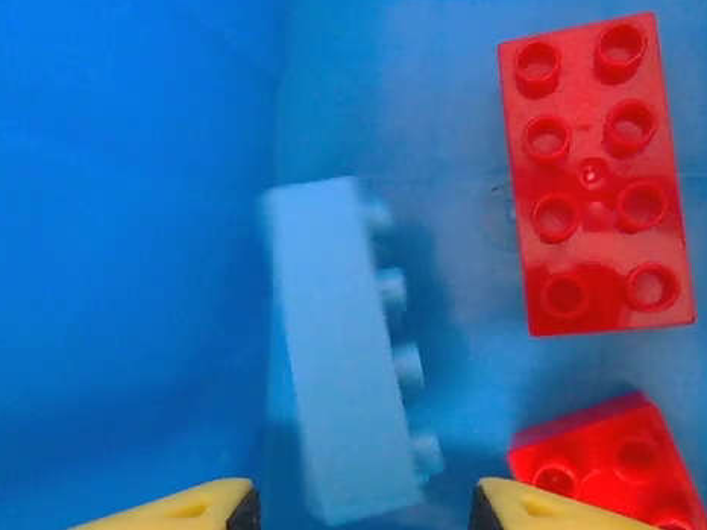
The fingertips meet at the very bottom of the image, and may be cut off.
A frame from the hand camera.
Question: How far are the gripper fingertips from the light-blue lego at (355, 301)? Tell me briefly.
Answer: 3.7 cm in a straight line.

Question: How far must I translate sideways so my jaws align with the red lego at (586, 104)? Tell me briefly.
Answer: 4.6 cm to the right, more or less.

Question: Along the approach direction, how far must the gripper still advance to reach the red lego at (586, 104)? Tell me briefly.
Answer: Approximately 5.8 cm.

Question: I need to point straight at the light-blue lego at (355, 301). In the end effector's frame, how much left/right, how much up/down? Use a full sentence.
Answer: The gripper should go 0.2 cm to the left and 2.0 cm up.

